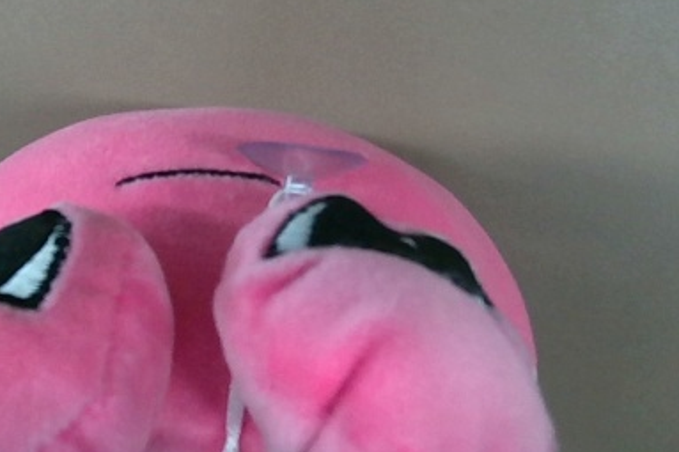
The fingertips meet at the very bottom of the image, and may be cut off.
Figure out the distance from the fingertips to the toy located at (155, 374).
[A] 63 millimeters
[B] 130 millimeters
[A]
